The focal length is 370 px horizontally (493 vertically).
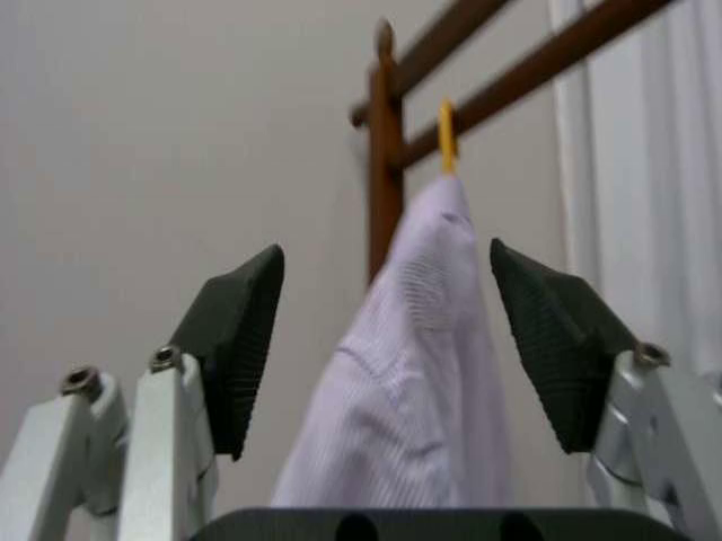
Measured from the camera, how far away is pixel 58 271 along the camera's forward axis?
0.38 m

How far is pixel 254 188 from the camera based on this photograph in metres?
0.47

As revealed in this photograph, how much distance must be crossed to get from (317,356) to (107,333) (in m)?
0.23

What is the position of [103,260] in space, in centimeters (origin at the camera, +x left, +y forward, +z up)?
(27.9, 39.9, 0.9)

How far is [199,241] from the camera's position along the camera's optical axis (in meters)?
0.43

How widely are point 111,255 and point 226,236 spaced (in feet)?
0.40

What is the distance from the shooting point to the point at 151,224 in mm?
420

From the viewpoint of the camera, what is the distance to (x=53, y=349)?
371mm

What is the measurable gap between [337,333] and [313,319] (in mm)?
37

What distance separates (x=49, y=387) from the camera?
366mm

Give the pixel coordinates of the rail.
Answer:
(508, 80)

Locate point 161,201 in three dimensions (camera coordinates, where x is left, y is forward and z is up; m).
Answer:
(0.229, 0.428, 0.063)

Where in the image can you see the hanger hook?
(448, 131)

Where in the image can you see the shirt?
[394, 428]

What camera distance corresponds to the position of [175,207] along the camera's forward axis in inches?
17.00

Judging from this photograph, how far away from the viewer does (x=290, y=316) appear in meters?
0.46

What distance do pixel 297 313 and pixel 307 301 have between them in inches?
0.70
